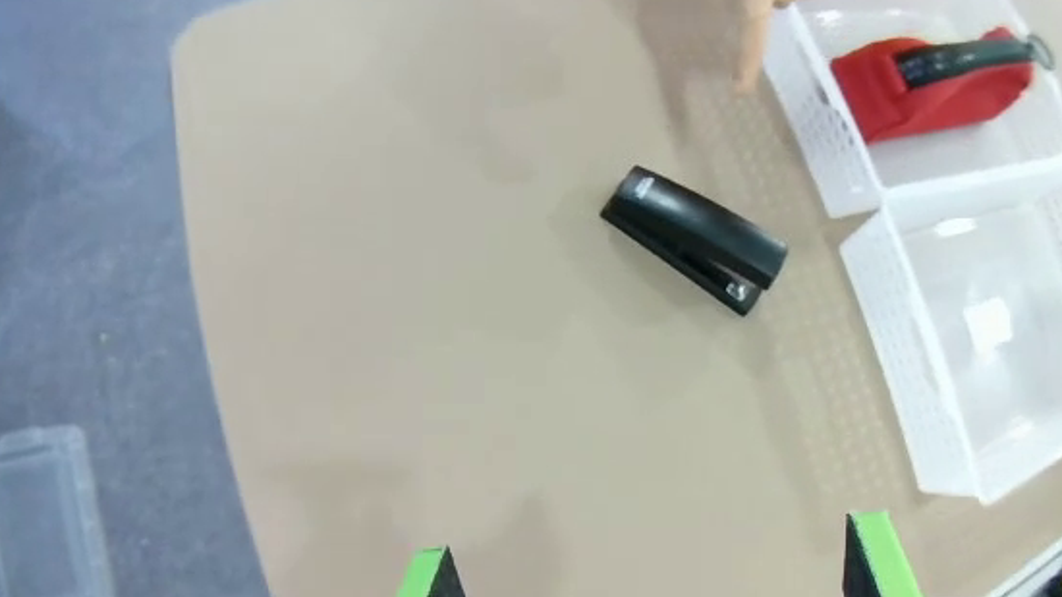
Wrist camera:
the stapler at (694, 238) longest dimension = 111 mm
